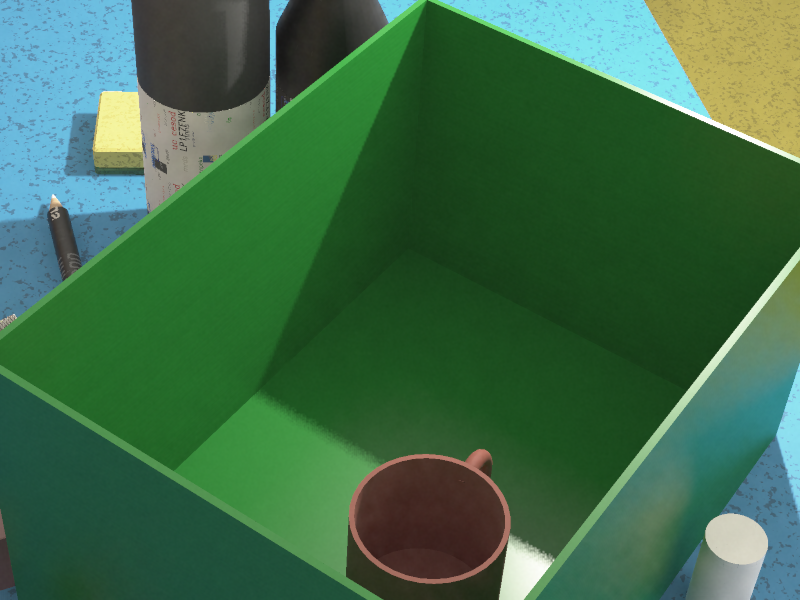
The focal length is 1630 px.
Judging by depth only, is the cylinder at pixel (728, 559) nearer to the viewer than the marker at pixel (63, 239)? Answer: yes
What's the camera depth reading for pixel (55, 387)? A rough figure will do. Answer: 88 cm
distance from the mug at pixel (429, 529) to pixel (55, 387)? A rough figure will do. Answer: 25 cm
